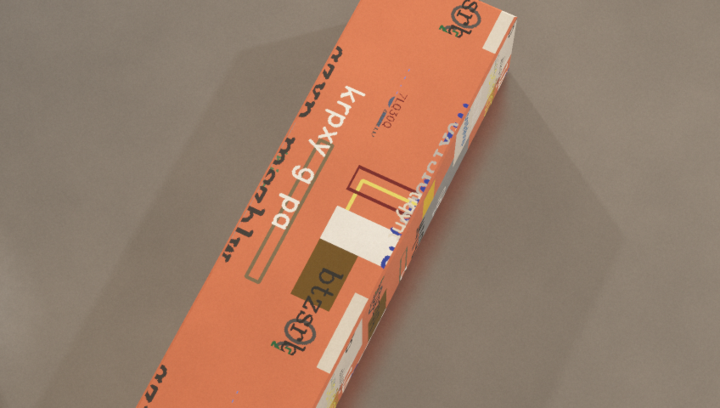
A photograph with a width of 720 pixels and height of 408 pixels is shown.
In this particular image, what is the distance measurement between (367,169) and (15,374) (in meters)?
0.128

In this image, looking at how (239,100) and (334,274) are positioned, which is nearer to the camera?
(334,274)

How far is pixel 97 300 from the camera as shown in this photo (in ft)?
2.051

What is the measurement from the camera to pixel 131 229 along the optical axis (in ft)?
2.080

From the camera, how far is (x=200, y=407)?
0.572 meters

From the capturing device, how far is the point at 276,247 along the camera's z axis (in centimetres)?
59.0

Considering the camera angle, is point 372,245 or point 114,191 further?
point 114,191

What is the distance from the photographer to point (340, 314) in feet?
1.911

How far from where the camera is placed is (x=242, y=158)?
0.643 m

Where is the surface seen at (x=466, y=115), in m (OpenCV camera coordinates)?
(0.033, -0.027, 0.607)

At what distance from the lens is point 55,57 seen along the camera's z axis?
2.155 feet

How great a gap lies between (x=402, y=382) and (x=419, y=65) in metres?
0.099

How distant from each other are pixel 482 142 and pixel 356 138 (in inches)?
2.32

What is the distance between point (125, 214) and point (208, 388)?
0.086 meters

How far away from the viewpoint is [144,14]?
2.174 ft

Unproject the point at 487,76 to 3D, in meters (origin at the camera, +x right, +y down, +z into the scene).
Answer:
(0.040, -0.040, 0.614)

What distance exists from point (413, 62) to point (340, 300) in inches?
3.19

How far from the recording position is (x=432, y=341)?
0.620 m

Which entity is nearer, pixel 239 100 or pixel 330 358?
pixel 330 358

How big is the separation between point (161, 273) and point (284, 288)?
0.060m

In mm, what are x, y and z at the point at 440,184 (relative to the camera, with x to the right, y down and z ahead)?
(25, -6, 618)
